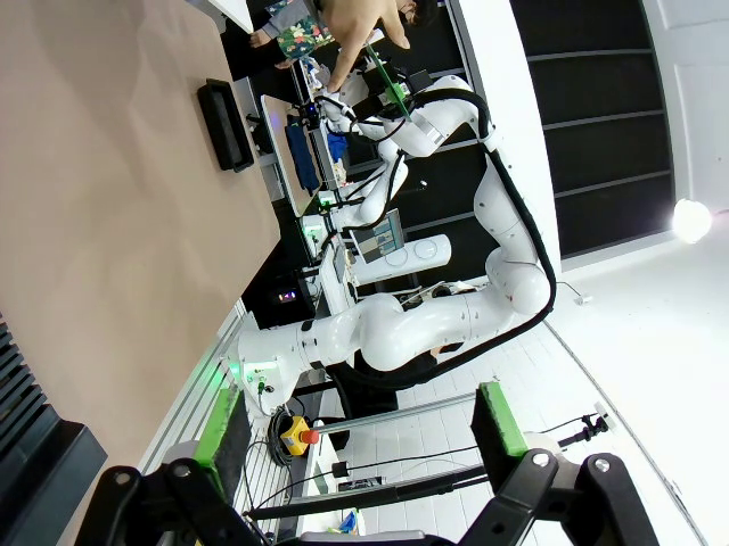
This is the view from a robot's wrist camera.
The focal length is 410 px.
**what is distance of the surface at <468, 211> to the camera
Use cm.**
481.9 cm

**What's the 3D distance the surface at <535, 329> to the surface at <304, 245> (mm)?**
3021 mm

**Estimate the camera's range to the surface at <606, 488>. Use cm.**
8.2 cm

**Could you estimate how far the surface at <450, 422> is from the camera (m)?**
3.324 m

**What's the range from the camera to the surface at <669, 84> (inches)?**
157.0 in

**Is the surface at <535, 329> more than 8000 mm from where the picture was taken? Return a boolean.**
False

